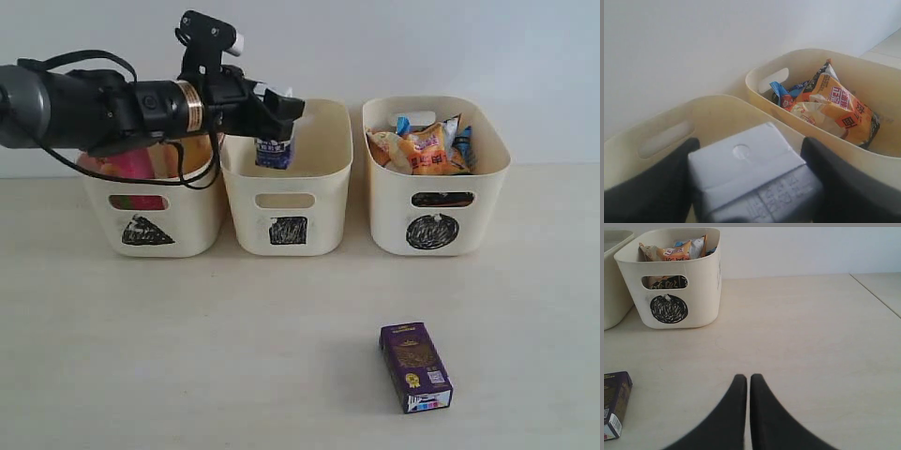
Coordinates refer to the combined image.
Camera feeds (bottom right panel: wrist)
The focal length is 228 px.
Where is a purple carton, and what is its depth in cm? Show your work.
Pixel: (614, 405)
Edge pixels: (618, 372), (618, 438)
Apparent size = 438 - 372 = 66 px
Real size ~ 8.8 cm
Distance = focal length * real size / apparent size = 228 * 8.8 / 66 = 30.4 cm
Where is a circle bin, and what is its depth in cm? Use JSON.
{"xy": [704, 288], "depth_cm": 41.4}
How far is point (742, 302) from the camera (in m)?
0.552
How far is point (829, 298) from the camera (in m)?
0.560
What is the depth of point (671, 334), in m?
0.448
